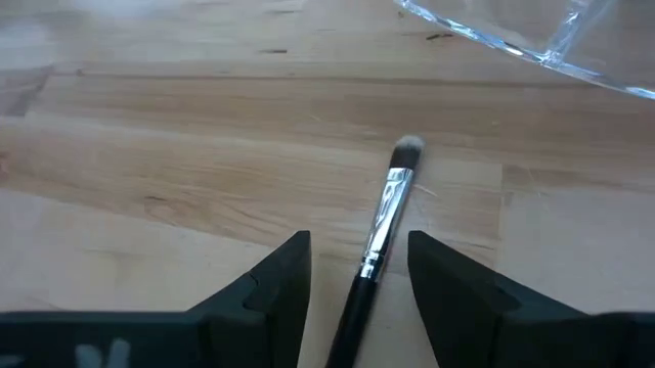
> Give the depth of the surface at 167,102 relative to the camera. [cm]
15.7 cm
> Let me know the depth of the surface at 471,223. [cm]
9.8 cm
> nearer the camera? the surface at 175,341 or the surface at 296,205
The surface at 175,341
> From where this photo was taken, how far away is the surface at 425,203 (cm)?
10.4 cm
